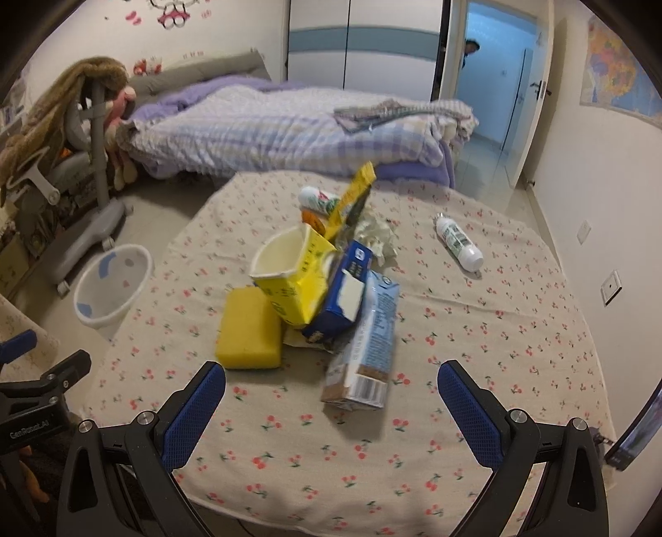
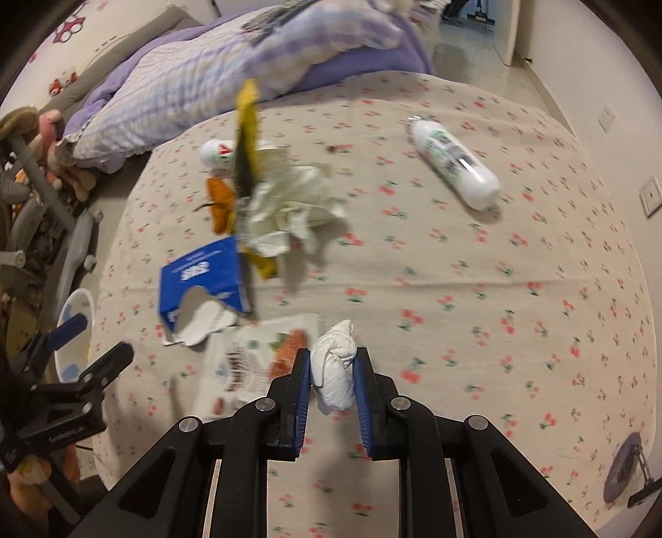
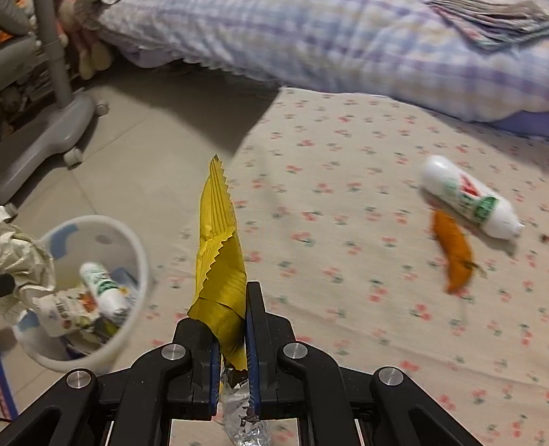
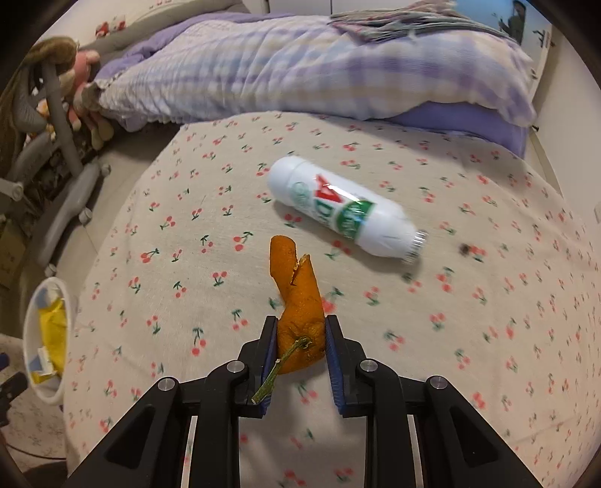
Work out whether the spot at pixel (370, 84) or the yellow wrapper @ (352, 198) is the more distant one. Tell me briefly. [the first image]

The spot at pixel (370, 84) is more distant.

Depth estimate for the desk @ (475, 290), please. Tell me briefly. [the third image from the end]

17.3 centimeters, roughly.

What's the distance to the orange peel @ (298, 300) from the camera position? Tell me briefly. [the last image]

The camera is 11.1 centimeters from the orange peel @ (298, 300).

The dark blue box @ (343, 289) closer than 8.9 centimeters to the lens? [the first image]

no

